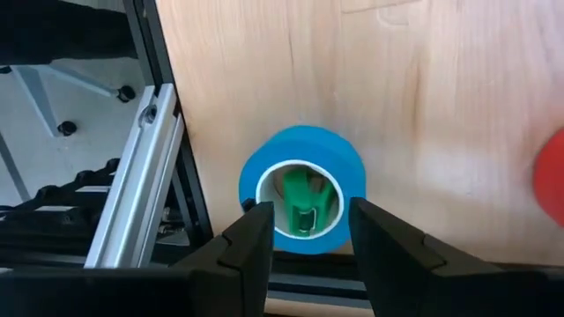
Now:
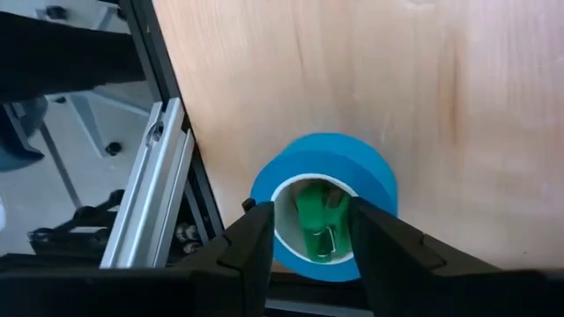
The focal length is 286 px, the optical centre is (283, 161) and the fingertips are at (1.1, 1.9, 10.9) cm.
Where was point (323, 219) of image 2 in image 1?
[311, 202]
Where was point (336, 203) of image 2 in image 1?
[318, 188]
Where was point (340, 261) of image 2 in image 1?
[317, 232]
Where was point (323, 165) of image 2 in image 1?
[307, 153]
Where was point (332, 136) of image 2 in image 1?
[314, 130]
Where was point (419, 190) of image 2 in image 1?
[384, 176]
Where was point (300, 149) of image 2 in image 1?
[286, 139]
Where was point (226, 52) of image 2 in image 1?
[222, 44]
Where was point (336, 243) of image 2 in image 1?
[317, 221]
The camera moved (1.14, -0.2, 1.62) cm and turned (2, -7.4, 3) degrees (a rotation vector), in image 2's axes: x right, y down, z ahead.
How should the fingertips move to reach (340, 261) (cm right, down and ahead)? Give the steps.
Match in image 1: (317, 232)
Lens distortion: small
Without the rotation = (317, 232) rotated by (-2, 7.4, -3) degrees = (360, 242)
Disparity in x = 360 - 340 = 20 px
Pixels from centre = 360 - 283 = 77 px
Depth = (focal length * move right - pixels from centre * move ahead) / disparity = (286 * 1.14 - 77 * 1.62) / 20 = (326.04 - 124.74) / 20 = 201.3 / 20 = 10.1 cm
Right of the camera = (x - centre x) * depth / focal length = (340 - 283) * 10.1 / 286 = 2.0 cm
Down from the camera = (y - centre y) * depth / focal length = (261 - 161) * 10.1 / 286 = 3.5 cm
Offset = (right, down, depth) - fingertips = (2.0, 3.5, 10.1) - (1.1, 1.9, 10.9) = (0.9, 1.6, -0.8) cm
Between the fingers? maybe
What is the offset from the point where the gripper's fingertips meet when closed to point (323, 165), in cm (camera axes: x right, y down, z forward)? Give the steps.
Match in image 1: (307, 153)
Lens distortion: small
Without the rotation = (307, 153) rotated by (-2, 7.4, -3) degrees = (345, 161)
Disparity in x = 345 - 323 = 22 px
Pixels from centre = 345 - 283 = 62 px
Depth = (focal length * move right - pixels from centre * move ahead) / disparity = (286 * 1.14 - 62 * 1.62) / 22 = (326.04 - 100.44) / 22 = 225.6 / 22 = 10.3 cm
Right of the camera = (x - centre x) * depth / focal length = (323 - 283) * 10.3 / 286 = 1.4 cm
Down from the camera = (y - centre y) * depth / focal length = (165 - 161) * 10.3 / 286 = 0.1 cm
Offset = (right, down, depth) - fingertips = (1.4, 0.1, 10.3) - (1.1, 1.9, 10.9) = (0.3, -1.8, -0.6) cm
Between the fingers? no
